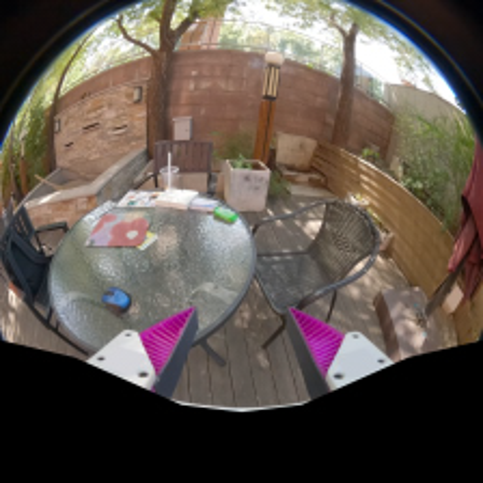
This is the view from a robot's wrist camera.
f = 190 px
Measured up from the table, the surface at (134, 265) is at 0.0cm.
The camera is 39.5cm above the table.
